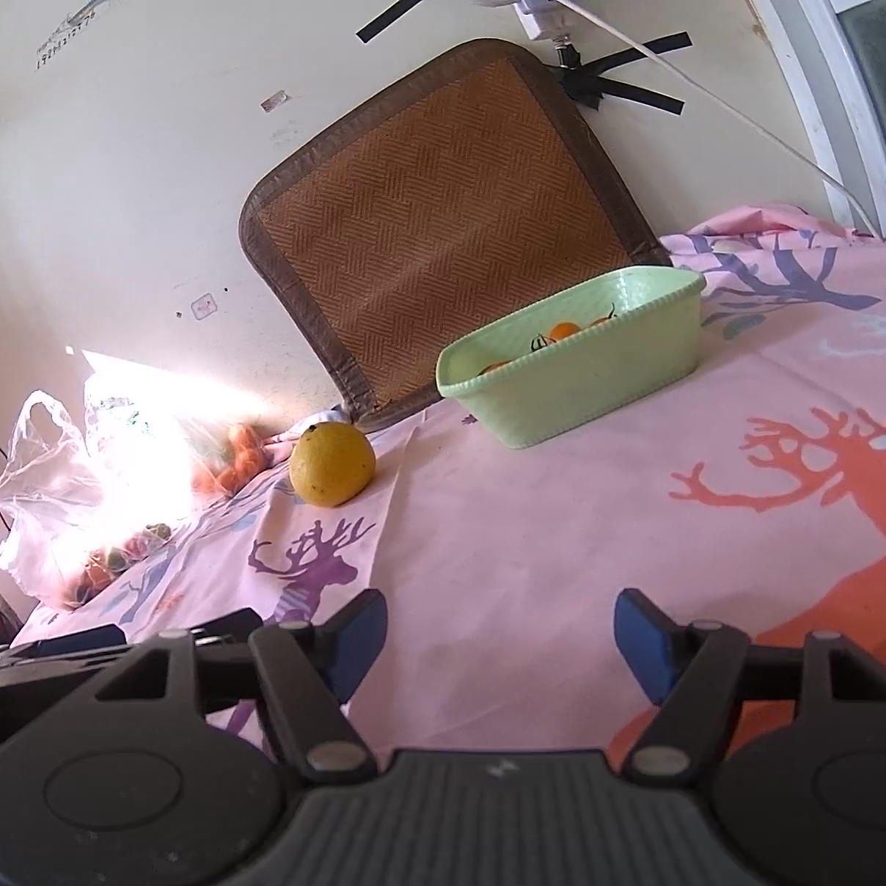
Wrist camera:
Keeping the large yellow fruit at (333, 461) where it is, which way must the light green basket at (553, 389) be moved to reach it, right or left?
left
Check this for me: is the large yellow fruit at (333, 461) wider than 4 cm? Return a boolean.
True
